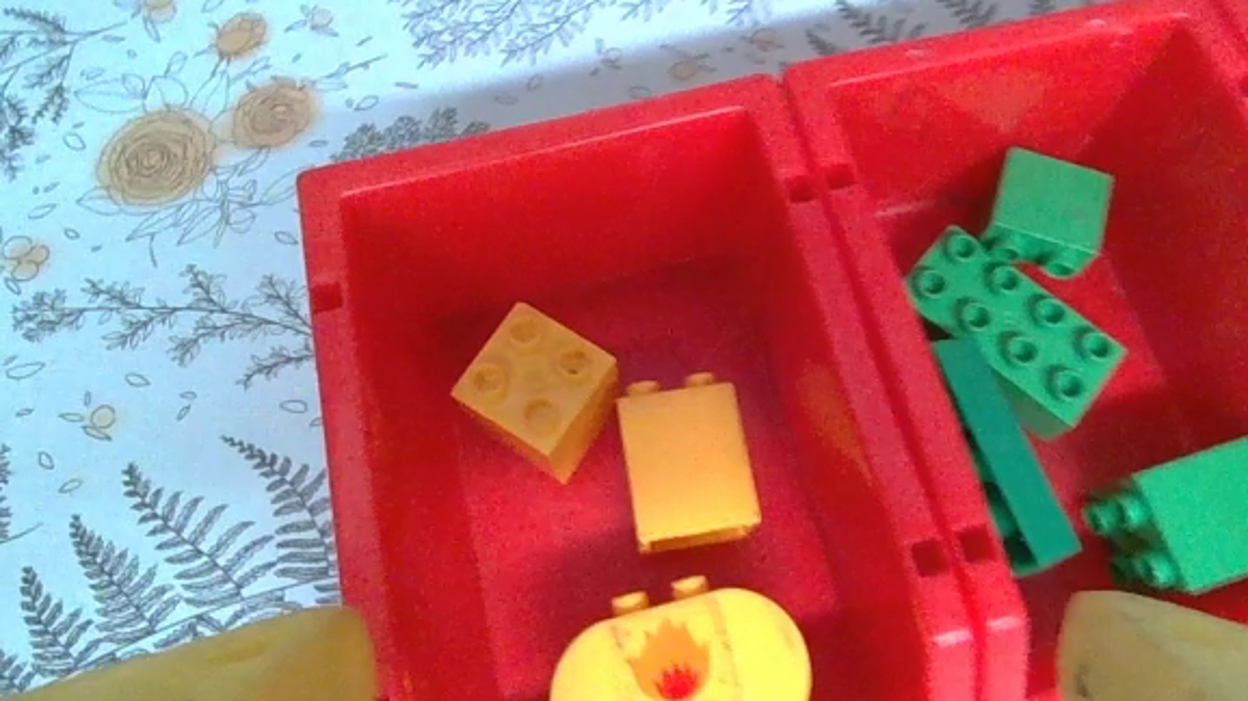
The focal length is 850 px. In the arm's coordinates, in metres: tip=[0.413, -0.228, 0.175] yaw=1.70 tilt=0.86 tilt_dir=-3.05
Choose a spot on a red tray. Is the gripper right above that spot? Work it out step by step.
Red tray: at (866, 464)
Where the gripper would land: (694, 673)
Offset right in the picture ~ 0.037 m
Offset up in the picture ~ 0.041 m
Picture right, in the arm's axes = (cos(yaw), sin(yaw)) = (cos(1.70), sin(1.70)) = (-0.129, 0.992)
Picture up, in the arm's axes = (-sin(yaw), cos(yaw)) = (-0.992, -0.129)
Move = offset right * picture right + offset up * picture up = 0.037 * (-0.129, 0.992) + 0.041 * (-0.992, -0.129) = (-0.045, 0.031) m
New position = tip + move = (0.413, -0.228) + (-0.045, 0.031) = (0.368, -0.197) m
Distance to move = sqrt((-0.045)**2 + 0.031**2) = 0.055 m
Lined up (within 0.02 m)? 0.055 >= 0.02, so no
